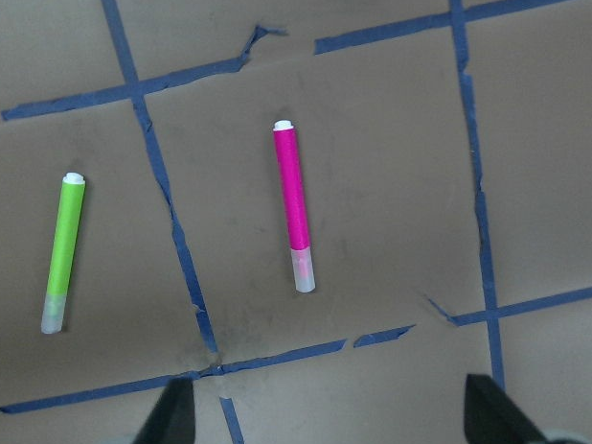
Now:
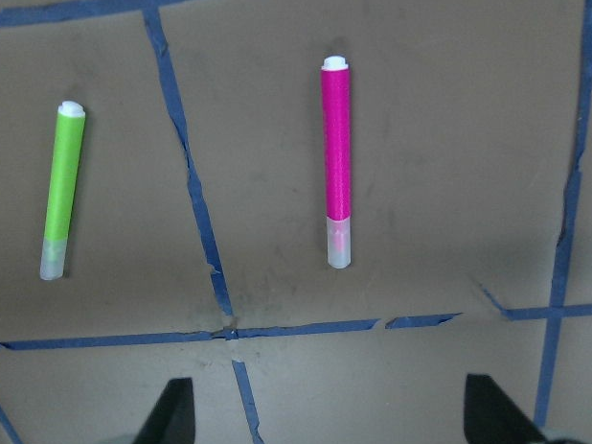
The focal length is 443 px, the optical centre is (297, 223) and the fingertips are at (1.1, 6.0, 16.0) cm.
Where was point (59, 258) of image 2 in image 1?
[59, 312]
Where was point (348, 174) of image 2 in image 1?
[304, 210]
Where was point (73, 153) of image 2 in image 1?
[74, 216]
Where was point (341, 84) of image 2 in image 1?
[290, 140]
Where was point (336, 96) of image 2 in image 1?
[287, 149]
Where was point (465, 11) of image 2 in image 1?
[374, 81]
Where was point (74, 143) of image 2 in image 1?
[75, 206]
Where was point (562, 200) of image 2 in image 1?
[475, 217]
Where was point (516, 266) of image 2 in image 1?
[452, 276]
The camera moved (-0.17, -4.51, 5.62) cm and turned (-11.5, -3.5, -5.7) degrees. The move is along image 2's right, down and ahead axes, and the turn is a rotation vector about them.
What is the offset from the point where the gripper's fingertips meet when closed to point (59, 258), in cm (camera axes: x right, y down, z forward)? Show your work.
Match in image 1: (59, 312)
Lens distortion: small
With the camera's turn undone = (59, 312) rotated by (11.5, 3.5, 5.7) degrees = (93, 199)
Parallax in y = 199 − 258 = -59 px
Pixels from centre = 199 − 223 = -24 px
Depth = (focal length × move down − pixels from centre × move ahead) / parallax = (443 × (-4.51) − (-24) × 5.62) / (-59) = (-1997.93 − (-134.88)) / (-59) = -1863.05 / (-59) = 31.6 cm
Right of the camera = (x − centre x) × depth / focal length = (59 − 297) × 31.6 / 443 = -17.0 cm
Down from the camera = (y − centre y) × depth / focal length = (258 − 223) × 31.6 / 443 = 2.5 cm
From the fingertips = (right, down, depth) − fingertips = (-17.0, 2.5, 31.6) − (1.1, 6.0, 16.0) = (-18.1, -3.5, 15.6) cm
Would closing now pinch that exact spot? no
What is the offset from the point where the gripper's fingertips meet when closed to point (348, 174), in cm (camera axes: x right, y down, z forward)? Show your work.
Match in image 1: (304, 210)
Lens distortion: small
With the camera's turn undone = (304, 210) rotated by (11.5, 3.5, 5.7) degrees = (338, 121)
Parallax in y = 121 − 174 = -53 px
Pixels from centre = 121 − 223 = -102 px
Depth = (focal length × move down − pixels from centre × move ahead) / parallax = (443 × (-4.51) − (-102) × 5.62) / (-53) = (-1997.93 − (-573.24)) / (-53) = -1424.69 / (-53) = 26.9 cm
Right of the camera = (x − centre x) × depth / focal length = (348 − 297) × 26.9 / 443 = 3.1 cm
Down from the camera = (y − centre y) × depth / focal length = (174 − 223) × 26.9 / 443 = -3.0 cm
From the fingertips = (right, down, depth) − fingertips = (3.1, -3.0, 26.9) − (1.1, 6.0, 16.0) = (2.0, -9.0, 10.9) cm
Would closing now pinch that exact spot? no
